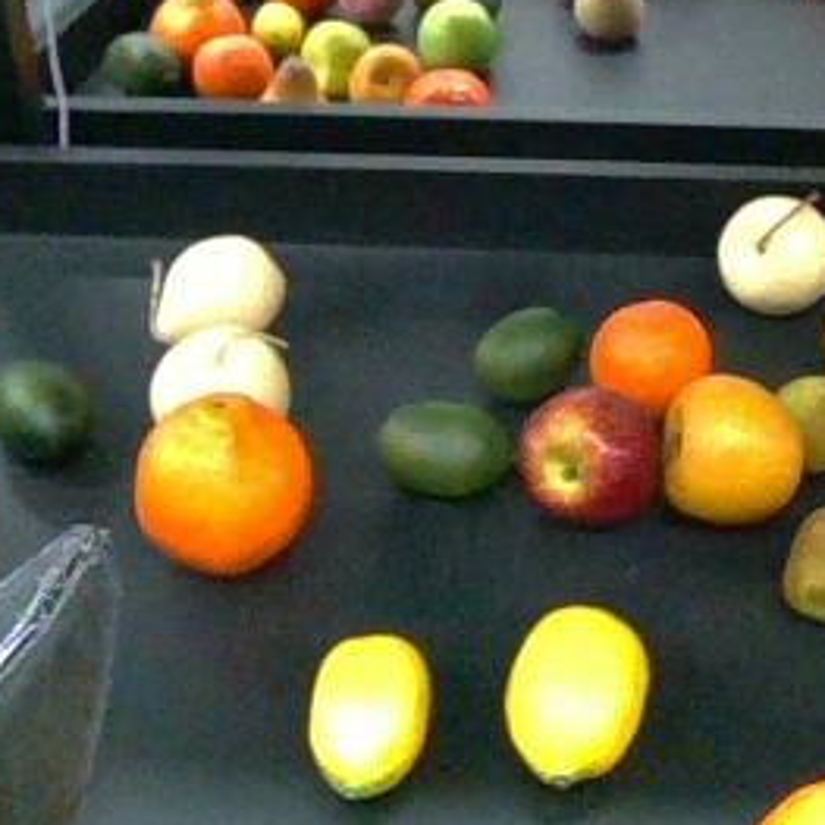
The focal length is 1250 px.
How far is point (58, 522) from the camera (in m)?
0.738
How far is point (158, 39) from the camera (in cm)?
134.9
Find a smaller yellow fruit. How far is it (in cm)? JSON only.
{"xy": [374, 710], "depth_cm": 57.3}
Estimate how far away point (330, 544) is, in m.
0.721
